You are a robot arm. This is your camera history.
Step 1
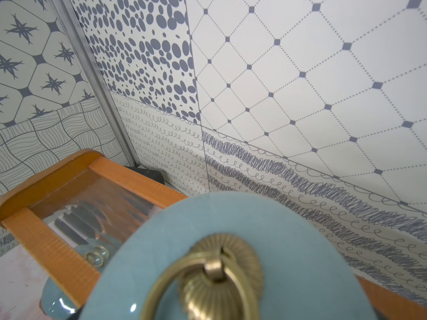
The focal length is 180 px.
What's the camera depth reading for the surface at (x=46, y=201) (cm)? roughly 20.6cm
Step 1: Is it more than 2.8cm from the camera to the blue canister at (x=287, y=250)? yes
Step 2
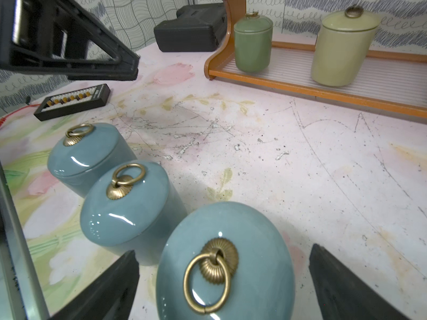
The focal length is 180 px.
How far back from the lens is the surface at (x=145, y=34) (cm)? roughly 65.2cm
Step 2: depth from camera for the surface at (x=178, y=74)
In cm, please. roughly 46.0cm
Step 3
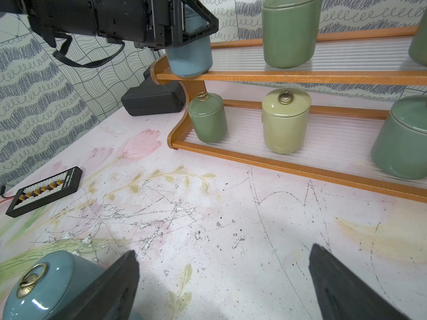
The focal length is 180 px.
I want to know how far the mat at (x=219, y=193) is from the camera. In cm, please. roughly 33.6cm
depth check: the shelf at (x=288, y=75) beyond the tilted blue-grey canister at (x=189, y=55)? no
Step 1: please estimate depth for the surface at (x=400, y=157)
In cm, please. roughly 17.2cm
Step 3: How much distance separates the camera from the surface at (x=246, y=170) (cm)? roughly 35.4cm
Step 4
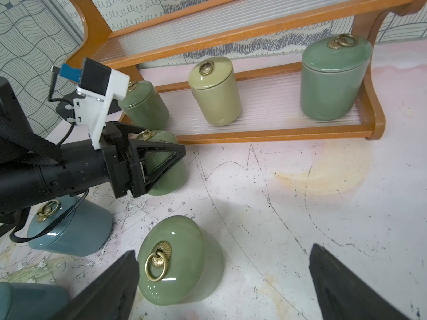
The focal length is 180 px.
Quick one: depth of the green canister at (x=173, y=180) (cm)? roughly 29.0cm
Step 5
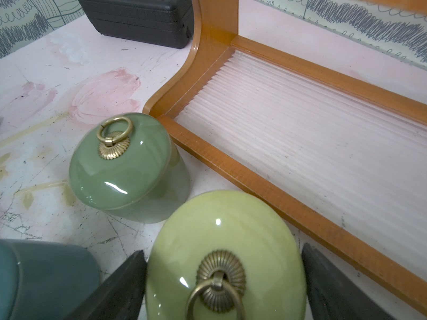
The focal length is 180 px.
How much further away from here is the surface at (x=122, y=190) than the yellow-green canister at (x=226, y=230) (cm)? roughly 3.2cm
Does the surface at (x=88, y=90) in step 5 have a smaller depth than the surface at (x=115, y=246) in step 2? no
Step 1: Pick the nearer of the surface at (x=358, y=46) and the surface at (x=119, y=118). the surface at (x=358, y=46)
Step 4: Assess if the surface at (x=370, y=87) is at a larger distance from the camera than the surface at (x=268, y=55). no
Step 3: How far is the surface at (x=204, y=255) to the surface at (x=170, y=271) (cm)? roughly 5.3cm
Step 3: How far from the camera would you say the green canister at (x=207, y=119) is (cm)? roughly 35.3cm
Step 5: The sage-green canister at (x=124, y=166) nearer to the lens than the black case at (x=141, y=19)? yes
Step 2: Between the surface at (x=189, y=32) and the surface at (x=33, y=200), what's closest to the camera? the surface at (x=33, y=200)
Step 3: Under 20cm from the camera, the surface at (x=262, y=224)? no
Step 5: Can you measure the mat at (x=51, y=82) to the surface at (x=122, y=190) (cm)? roughly 30.9cm
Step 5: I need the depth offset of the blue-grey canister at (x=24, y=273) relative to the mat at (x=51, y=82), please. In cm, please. roughly -19.1cm
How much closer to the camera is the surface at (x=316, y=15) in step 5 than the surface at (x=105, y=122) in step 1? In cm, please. 29.6cm
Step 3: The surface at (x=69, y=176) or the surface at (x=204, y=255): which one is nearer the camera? the surface at (x=204, y=255)
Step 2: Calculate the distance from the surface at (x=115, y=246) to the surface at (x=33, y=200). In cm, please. roughly 23.3cm
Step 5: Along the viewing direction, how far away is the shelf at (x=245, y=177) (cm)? roughly 17.3cm
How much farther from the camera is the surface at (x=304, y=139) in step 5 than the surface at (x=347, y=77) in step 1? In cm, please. 3.8cm
